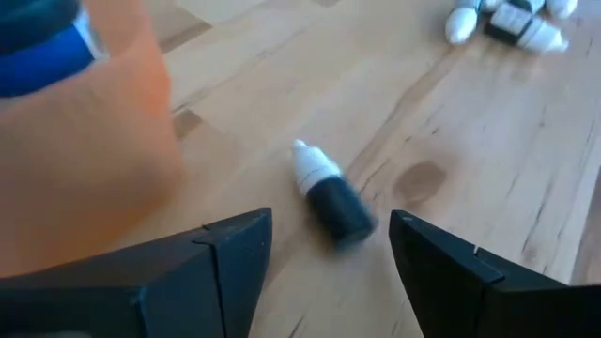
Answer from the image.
Find the depth of the bottle seen at x=345, y=217. In centimetres, please. A rough figure will do. -> 11 cm
